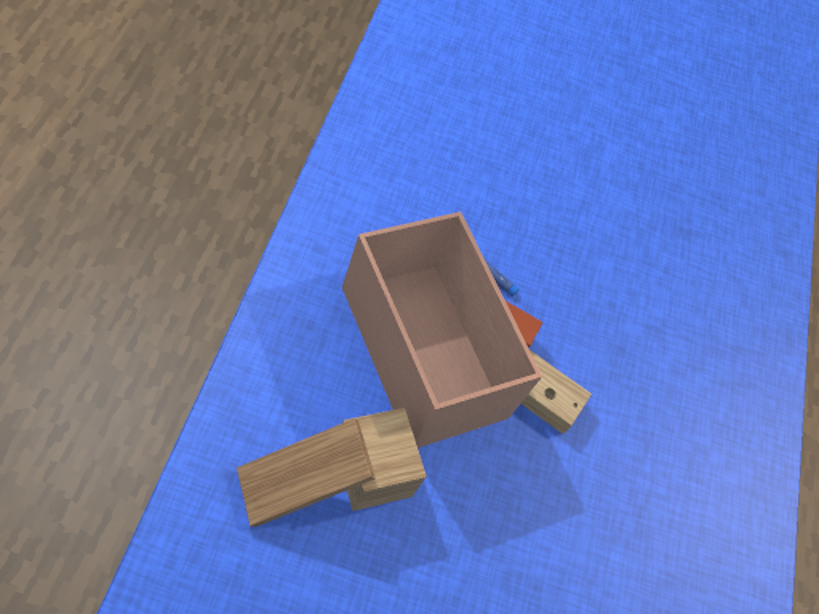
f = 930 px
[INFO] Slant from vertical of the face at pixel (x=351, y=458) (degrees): 57
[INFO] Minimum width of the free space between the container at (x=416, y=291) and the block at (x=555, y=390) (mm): 7
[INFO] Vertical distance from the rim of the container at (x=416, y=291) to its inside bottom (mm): 102
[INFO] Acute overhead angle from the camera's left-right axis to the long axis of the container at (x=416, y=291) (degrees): 67
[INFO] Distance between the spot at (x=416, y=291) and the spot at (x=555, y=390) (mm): 187
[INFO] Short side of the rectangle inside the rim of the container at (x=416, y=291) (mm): 107
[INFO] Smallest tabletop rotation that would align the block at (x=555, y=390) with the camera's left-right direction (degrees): 34
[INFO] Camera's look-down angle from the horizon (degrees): 58
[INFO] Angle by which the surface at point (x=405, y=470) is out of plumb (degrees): 89
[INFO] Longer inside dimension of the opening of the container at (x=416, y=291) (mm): 189
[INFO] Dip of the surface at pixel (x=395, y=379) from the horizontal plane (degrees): 90
